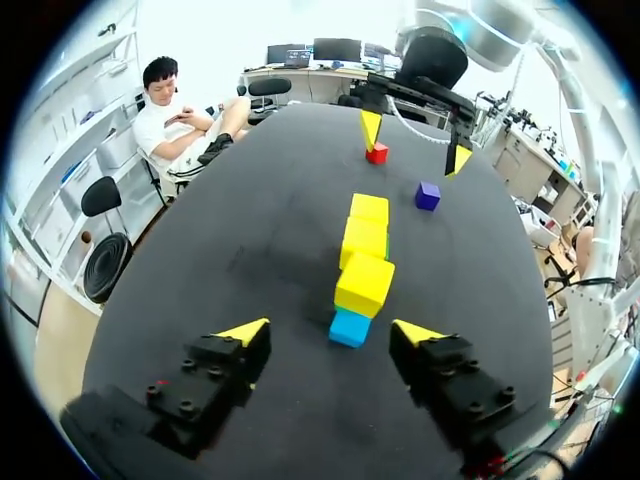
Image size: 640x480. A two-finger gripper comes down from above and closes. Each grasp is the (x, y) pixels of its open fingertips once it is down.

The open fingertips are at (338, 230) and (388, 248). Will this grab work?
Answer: Yes

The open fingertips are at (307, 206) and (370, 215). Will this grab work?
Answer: No

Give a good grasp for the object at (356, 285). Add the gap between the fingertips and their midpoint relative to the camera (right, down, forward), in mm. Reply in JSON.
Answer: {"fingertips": [[312, 260], [403, 259]], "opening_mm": 79, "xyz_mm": [25, 13, 173]}

